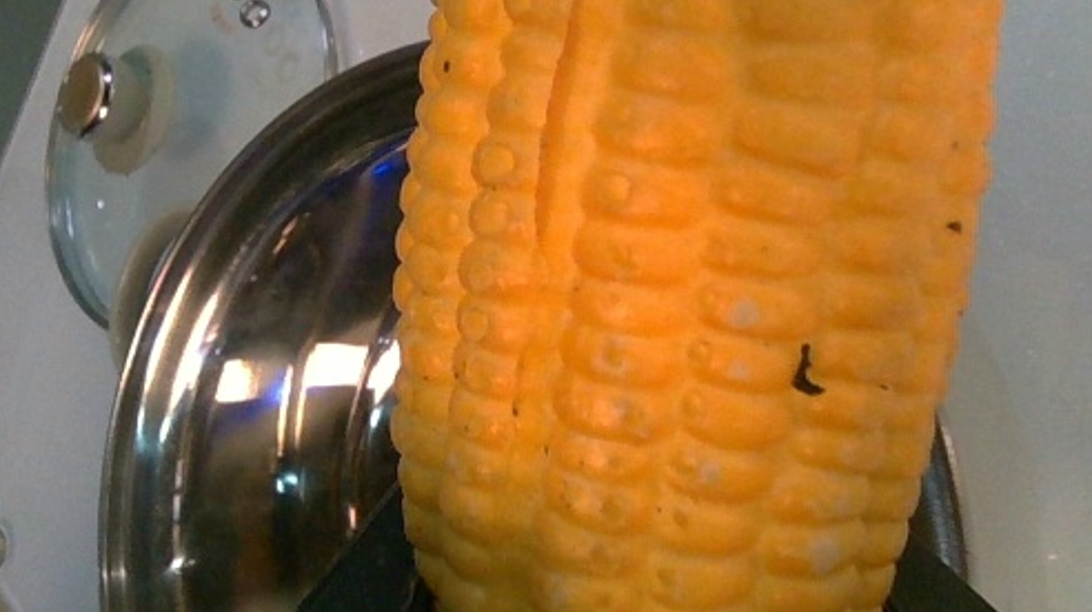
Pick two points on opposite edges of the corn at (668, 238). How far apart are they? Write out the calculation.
Real size ≈ 4.4 cm
Edge pixels: (402, 206), (968, 274)
Size in the image = √((968 − 402)² + (274 − 206)²) = 570 px
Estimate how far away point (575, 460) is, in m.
0.063
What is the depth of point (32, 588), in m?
0.513
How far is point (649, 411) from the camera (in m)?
0.061
